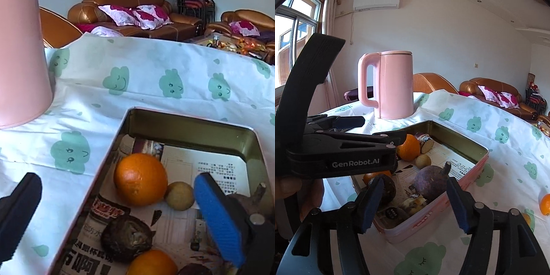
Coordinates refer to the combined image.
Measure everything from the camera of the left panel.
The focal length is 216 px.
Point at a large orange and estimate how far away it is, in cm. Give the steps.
Position in the image: (141, 178)
Endpoints: (116, 187), (166, 171)
Span in the image = sqrt((166 - 116)**2 + (187 - 171)**2) = 52 px
Real span ~ 4.5 cm
Depth = focal length * real span / span in the image = 216 * 4.5 / 52 = 18.7 cm
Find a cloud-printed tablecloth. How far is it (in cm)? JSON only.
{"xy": [151, 84], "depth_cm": 36.6}
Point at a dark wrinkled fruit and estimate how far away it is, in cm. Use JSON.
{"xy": [127, 237], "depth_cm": 13.5}
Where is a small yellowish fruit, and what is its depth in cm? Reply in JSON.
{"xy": [179, 196], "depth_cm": 16.8}
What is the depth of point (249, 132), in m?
0.206
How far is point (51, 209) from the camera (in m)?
0.174
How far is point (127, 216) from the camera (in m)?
0.152
